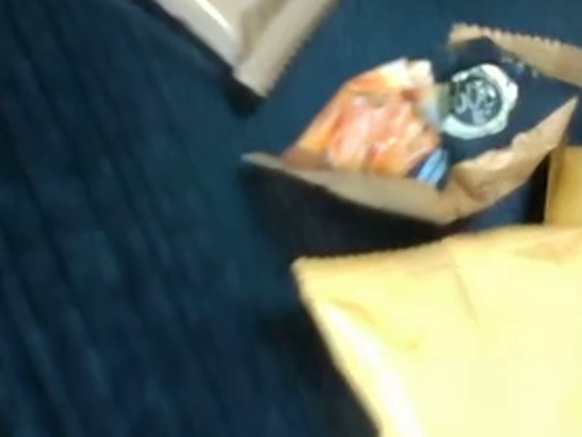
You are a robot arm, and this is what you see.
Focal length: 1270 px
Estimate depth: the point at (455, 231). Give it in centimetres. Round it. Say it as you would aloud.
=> Thirty-two centimetres.
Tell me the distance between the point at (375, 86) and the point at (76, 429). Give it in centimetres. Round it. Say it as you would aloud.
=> Eleven centimetres.
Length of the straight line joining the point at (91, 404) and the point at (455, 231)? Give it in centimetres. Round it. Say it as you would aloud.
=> Ten centimetres.
